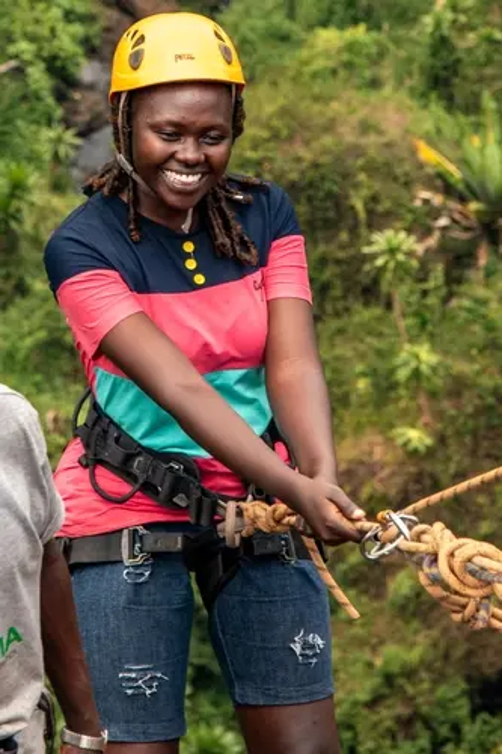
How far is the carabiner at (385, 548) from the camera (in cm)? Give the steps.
Endpoints: (406, 513), (369, 560)
Actual span ≈ 12.6 cm
Span in the image = √((406 - 369)² + (560 - 513)²) = 60 px
Focal length ≈ 2680 px
Distance from the camera = focal length × actual span / span in the image = 2680 × 12.6 / 60 = 562.8 cm
